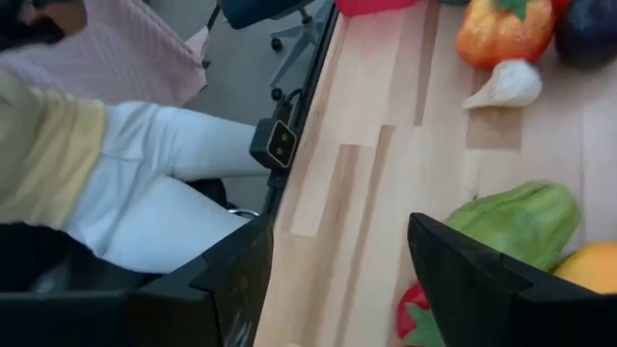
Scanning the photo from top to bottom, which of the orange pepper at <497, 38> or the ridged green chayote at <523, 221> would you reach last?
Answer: the ridged green chayote
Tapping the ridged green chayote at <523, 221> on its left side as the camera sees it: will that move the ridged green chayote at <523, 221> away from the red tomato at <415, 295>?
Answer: yes
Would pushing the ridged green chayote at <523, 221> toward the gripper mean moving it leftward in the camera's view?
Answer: yes
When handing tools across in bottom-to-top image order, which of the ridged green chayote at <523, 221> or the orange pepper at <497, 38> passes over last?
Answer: the orange pepper
